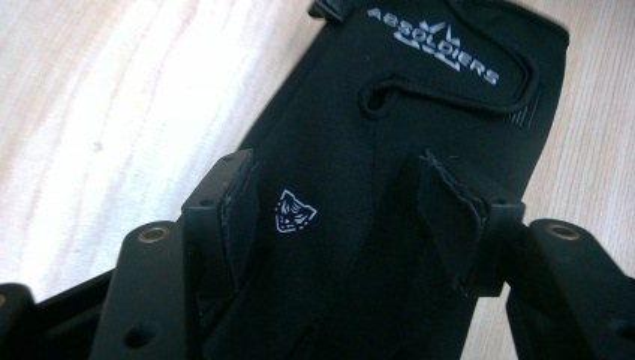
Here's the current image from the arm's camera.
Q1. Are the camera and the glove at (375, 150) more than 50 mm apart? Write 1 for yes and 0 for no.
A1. 1

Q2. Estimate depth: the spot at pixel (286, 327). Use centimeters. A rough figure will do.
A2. 9 cm.

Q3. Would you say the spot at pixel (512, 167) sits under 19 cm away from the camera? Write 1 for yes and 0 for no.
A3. 1

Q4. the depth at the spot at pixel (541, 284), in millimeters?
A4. 60 mm.

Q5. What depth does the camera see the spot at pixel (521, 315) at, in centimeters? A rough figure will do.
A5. 7 cm.

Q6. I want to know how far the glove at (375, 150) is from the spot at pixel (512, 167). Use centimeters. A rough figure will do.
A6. 5 cm.

